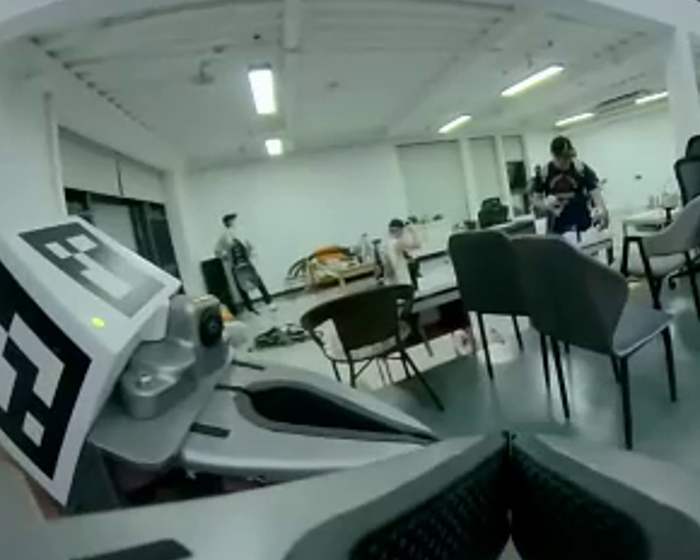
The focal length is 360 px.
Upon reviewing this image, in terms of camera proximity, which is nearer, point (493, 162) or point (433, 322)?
point (433, 322)

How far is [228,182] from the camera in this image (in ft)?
20.320

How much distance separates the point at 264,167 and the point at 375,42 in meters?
3.269

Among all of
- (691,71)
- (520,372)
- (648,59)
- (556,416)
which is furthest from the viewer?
(648,59)

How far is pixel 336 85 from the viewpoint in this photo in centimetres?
447.9

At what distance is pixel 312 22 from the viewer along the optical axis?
114.94 inches

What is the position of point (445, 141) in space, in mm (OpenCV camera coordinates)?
(1416, -2241, 5528)

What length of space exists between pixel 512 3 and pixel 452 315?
9.097ft

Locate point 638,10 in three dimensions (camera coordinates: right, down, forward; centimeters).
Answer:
(234.2, -250.2, 206.0)

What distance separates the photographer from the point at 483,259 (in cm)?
154.2

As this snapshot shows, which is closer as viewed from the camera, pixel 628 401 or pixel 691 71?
pixel 628 401

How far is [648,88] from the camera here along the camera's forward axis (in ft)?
12.122

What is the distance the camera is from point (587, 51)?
3442mm

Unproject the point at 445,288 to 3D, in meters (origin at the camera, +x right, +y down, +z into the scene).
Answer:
(0.576, 0.057, 2.229)

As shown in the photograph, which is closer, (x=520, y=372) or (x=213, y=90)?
(x=520, y=372)

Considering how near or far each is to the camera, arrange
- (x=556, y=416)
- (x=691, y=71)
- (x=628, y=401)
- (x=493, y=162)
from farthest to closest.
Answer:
(x=493, y=162)
(x=691, y=71)
(x=556, y=416)
(x=628, y=401)

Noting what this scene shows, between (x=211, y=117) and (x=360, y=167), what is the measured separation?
98.34 inches

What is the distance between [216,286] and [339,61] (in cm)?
420.4

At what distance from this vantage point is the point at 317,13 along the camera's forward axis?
276.0cm

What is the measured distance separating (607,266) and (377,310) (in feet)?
3.308

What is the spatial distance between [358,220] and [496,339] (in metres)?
4.341

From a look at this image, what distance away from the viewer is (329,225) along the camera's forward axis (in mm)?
6411

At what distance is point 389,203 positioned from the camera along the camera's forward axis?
21.305 feet
